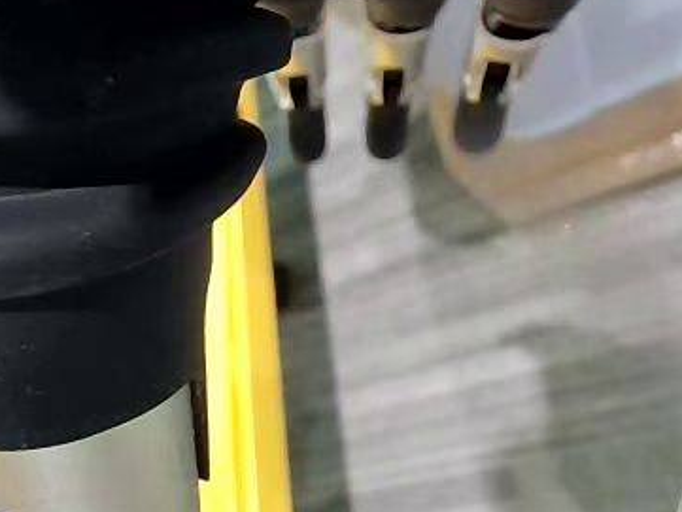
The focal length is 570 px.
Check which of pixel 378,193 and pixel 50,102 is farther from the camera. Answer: pixel 378,193
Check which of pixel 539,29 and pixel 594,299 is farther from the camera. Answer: pixel 594,299
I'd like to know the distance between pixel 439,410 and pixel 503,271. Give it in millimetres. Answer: 166 mm
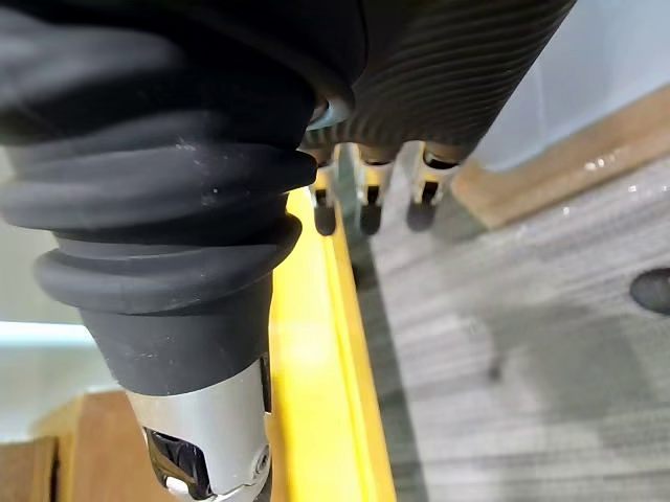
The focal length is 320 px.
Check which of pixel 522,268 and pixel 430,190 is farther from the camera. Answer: pixel 522,268
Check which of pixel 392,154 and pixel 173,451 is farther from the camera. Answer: pixel 392,154
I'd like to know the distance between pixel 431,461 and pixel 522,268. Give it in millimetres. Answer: 389 mm
